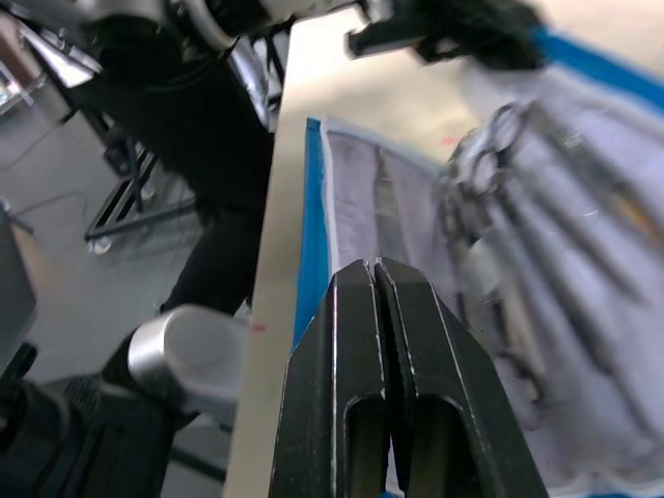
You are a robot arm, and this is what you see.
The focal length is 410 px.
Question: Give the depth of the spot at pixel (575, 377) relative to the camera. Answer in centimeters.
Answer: Looking through the camera, the spot at pixel (575, 377) is about 10 centimeters away.

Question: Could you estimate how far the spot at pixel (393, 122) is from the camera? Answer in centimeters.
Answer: Looking through the camera, the spot at pixel (393, 122) is about 30 centimeters away.

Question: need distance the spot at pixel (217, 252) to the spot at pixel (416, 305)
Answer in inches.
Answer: The Euclidean distance from the spot at pixel (217, 252) to the spot at pixel (416, 305) measures 31 inches.

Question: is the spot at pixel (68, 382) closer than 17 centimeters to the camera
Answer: no

